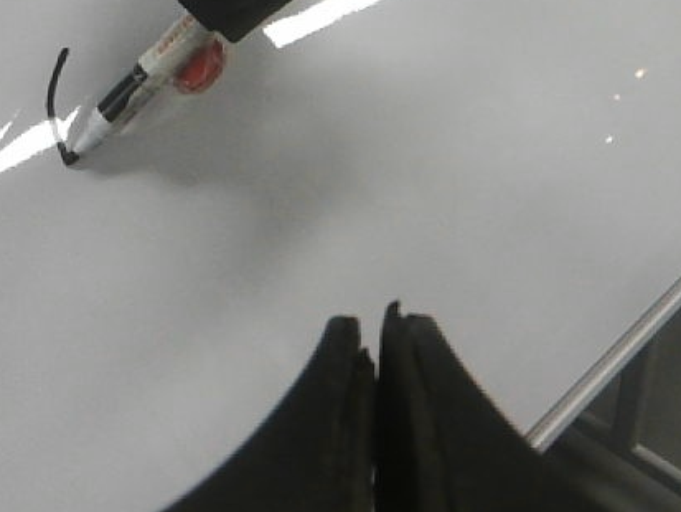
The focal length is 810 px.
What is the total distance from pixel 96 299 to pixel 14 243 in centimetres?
4.5

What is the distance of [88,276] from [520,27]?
0.32 m

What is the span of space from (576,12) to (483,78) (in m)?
0.10

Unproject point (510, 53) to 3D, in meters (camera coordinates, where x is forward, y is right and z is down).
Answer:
(0.520, 0.112, -0.133)

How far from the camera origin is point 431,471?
0.268ft

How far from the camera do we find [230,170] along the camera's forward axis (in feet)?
1.40

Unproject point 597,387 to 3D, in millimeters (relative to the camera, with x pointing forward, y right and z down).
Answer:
(553, 175, 89)

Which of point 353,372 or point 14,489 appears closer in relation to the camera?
point 353,372

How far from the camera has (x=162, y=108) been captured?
40.9cm

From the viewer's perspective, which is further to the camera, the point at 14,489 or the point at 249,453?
the point at 14,489

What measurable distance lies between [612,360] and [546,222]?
11.3 centimetres

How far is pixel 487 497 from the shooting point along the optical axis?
7.4 cm

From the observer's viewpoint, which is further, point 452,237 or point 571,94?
point 571,94

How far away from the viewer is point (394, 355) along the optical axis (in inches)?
4.43

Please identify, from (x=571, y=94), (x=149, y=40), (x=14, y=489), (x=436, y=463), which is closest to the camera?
(x=436, y=463)

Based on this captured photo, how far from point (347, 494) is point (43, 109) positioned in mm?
345

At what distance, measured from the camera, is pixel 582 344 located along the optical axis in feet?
1.80

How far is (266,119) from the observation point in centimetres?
43.7

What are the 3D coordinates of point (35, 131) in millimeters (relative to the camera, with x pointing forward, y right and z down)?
(378, -140, -58)

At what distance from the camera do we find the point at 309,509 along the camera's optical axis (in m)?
0.07

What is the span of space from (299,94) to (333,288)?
0.11 meters

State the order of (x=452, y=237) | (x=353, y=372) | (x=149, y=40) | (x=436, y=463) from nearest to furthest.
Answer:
(x=436, y=463) → (x=353, y=372) → (x=149, y=40) → (x=452, y=237)

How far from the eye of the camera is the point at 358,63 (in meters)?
0.47
